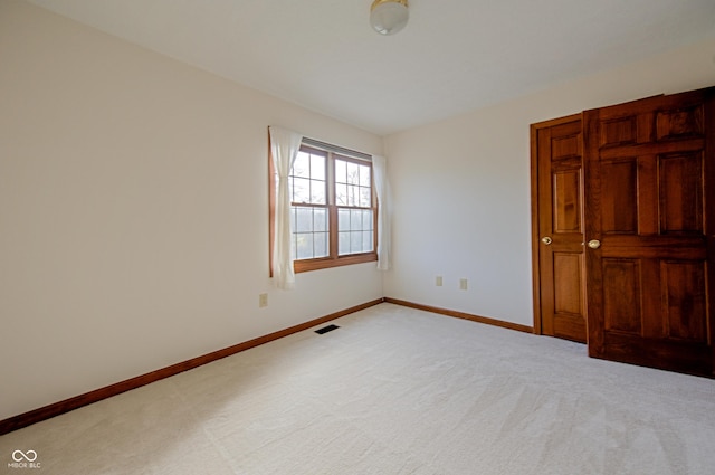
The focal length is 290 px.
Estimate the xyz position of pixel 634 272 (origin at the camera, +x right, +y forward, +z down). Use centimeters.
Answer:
(224, 236, 28)

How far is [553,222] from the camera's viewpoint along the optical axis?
299 cm

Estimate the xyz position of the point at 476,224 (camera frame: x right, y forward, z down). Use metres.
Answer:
(1.44, 3.51, -0.16)

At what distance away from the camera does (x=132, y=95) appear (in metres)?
2.14

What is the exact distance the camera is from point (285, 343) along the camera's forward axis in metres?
2.92

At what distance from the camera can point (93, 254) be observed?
1.99 m

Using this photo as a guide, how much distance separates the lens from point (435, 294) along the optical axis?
3.90 metres

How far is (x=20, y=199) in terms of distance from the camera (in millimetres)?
1738

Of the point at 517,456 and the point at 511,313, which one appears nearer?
the point at 517,456

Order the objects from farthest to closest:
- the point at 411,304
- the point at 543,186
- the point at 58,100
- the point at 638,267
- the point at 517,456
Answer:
the point at 411,304, the point at 543,186, the point at 638,267, the point at 58,100, the point at 517,456

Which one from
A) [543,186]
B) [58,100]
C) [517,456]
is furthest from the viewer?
[543,186]

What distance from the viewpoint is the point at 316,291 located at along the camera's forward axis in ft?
11.4

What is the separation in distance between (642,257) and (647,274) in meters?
0.14

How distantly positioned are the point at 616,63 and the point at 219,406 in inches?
164

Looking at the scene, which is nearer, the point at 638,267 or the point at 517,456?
the point at 517,456

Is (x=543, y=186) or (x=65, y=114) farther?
(x=543, y=186)

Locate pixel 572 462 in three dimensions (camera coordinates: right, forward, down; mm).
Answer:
(1034, 1397, 1080)

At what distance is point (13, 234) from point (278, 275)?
5.94ft

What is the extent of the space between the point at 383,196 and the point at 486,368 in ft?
8.73

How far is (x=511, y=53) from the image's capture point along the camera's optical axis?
7.66 ft

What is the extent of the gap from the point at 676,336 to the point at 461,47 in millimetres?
2761

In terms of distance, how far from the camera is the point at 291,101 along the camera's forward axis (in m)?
3.16

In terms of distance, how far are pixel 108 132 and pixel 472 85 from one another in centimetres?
309
